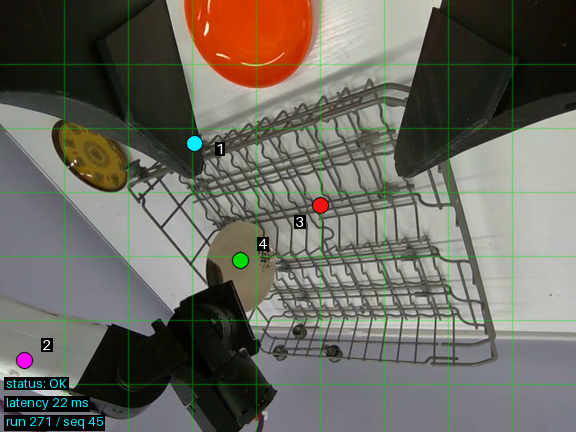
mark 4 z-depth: 585 mm
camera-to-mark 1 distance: 142 mm
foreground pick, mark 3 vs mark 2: mark 2
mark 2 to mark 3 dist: 389 mm
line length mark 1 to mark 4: 457 mm
